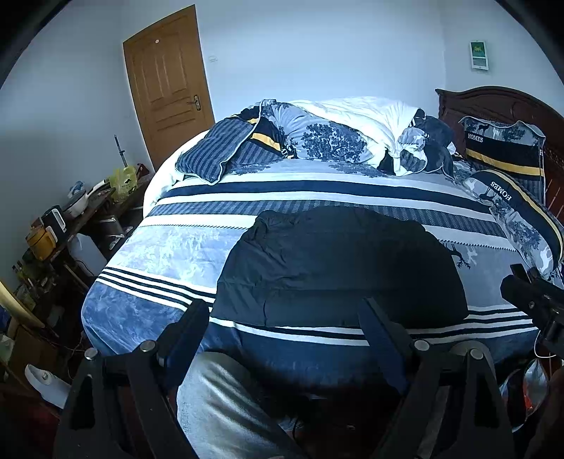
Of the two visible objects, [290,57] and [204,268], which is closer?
[204,268]

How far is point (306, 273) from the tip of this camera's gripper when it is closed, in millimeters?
286

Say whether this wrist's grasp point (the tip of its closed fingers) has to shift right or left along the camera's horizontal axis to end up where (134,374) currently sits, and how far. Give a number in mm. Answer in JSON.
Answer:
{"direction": "left", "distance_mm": 57}

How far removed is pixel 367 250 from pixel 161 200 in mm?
994

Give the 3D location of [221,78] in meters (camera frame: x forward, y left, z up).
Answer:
(1.615, 0.596, 1.603)

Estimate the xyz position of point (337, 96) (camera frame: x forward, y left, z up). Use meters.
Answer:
(1.662, -0.517, 1.374)

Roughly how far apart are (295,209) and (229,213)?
23.8 centimetres

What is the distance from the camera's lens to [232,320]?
1.331 ft

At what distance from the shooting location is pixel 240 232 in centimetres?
65.9

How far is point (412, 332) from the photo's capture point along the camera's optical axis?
36.3 centimetres

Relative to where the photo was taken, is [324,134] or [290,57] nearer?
[324,134]

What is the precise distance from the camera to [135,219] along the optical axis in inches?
62.39

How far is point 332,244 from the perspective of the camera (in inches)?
17.15

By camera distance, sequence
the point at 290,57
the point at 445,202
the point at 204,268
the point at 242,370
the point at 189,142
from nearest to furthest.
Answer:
the point at 242,370, the point at 204,268, the point at 445,202, the point at 189,142, the point at 290,57

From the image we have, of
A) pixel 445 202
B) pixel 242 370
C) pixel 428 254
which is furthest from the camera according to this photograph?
pixel 445 202

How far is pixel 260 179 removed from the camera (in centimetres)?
94.2

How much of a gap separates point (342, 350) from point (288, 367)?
0.11m

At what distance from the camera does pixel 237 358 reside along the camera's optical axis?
377mm

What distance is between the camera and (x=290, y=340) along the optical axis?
1.293 feet

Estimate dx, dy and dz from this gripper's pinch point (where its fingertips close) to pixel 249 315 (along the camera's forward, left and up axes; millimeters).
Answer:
(261, 62, -101)

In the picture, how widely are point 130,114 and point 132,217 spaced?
1.36 metres

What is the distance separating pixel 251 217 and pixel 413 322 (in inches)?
22.39

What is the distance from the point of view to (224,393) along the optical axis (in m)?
0.29

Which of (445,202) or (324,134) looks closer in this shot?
(445,202)

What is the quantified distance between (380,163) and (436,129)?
1.639 ft

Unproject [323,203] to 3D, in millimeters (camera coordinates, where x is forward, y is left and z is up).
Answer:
(732, -142, 137)

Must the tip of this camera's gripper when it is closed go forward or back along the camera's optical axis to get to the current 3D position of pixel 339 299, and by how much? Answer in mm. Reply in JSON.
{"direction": "forward", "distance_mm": 248}
